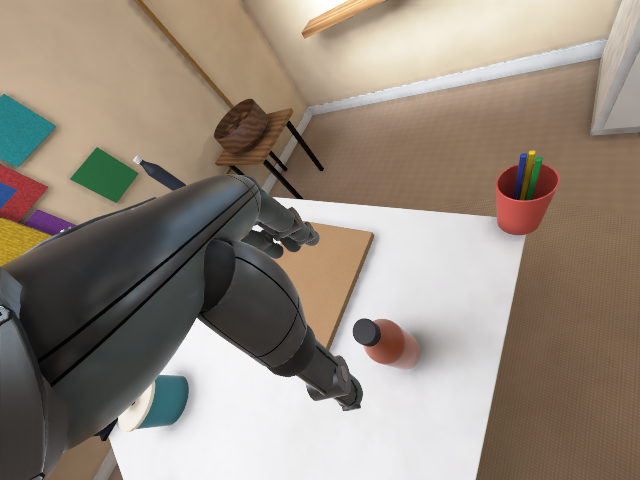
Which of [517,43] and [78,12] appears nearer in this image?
[78,12]

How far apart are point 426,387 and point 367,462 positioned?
5.83 inches

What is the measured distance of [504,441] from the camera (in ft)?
2.736

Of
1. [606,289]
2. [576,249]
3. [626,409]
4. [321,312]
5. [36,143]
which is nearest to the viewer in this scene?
[321,312]

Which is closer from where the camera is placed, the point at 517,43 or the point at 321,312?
the point at 321,312

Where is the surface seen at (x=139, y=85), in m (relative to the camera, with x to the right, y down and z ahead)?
(-1.069, -0.915, 1.437)

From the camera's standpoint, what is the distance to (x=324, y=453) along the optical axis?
0.414 metres

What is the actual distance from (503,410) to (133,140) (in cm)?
222.9

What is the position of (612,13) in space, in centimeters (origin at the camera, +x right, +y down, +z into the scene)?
(138.5, -107.2, 114.9)

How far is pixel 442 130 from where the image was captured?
5.224 ft

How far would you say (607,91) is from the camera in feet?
3.232

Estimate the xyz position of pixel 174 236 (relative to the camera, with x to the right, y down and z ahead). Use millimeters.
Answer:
(-43, -1, 72)

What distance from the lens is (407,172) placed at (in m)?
1.577

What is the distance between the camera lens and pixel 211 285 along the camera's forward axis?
80mm

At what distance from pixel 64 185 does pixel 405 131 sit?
6.818ft

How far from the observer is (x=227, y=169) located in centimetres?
190.1

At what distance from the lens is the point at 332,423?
42.9cm

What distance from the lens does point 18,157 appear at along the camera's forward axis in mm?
1133

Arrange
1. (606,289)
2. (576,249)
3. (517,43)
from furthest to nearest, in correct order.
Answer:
(517,43), (576,249), (606,289)

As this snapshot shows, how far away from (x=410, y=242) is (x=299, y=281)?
0.889ft

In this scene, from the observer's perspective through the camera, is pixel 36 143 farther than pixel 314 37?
No

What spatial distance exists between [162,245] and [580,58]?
7.100 feet

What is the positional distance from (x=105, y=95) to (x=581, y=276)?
240.6 centimetres
